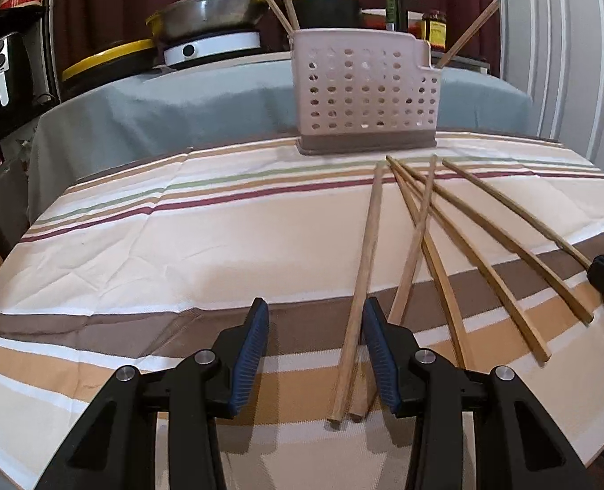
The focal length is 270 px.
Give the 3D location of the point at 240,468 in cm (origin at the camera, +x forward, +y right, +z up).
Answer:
(7.9, -2.5, -8.7)

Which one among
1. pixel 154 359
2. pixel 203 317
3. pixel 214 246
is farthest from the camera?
pixel 214 246

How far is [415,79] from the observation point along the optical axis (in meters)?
0.257

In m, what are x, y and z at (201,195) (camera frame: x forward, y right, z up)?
(0.253, -0.099, 0.048)

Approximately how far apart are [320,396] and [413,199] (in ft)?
0.564

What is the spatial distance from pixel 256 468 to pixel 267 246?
134 mm

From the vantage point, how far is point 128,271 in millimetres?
170

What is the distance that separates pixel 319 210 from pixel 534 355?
0.179 m

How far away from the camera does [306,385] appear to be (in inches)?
4.20

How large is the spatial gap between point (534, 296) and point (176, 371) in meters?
0.188

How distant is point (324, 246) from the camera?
17.7 cm

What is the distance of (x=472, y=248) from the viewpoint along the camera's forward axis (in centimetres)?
15.4

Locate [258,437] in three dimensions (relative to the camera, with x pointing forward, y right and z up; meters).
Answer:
(0.089, -0.018, -0.078)

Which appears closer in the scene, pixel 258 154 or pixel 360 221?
pixel 360 221

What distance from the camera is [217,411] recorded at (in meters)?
0.063

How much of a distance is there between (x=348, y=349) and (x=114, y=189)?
348mm

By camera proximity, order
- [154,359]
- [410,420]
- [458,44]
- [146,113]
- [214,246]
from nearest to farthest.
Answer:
[410,420] → [154,359] → [214,246] → [458,44] → [146,113]

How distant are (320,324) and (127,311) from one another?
0.118m

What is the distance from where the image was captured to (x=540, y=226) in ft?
0.559

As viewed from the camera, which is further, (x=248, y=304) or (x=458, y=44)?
(x=458, y=44)

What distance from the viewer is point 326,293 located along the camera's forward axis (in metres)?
0.146

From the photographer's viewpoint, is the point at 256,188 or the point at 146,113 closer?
the point at 256,188

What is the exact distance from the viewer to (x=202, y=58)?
48.6cm
